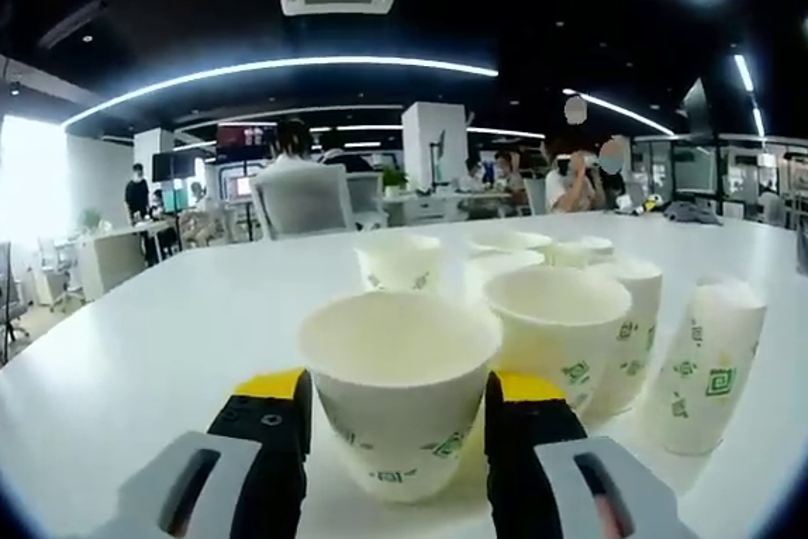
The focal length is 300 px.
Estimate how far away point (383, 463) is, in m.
0.085
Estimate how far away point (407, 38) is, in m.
2.833
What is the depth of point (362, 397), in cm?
7.5
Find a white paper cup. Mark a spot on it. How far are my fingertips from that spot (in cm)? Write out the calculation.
Where the fingertips would meet: at (398, 353), depth ≈ 12.4 cm
White paper cup: at (397, 262), depth ≈ 20.8 cm
Ahead = object depth - fingertip depth = 20.8 - 12.4 = 8.4 cm
Right of the fingertips ≈ -0.2 cm
Down from the fingertips ≈ -3.4 cm
Straight-line distance = √(ahead² + right² + down²) = √(8.4² + (-0.2)² + (-3.4)²) = 9.1 cm
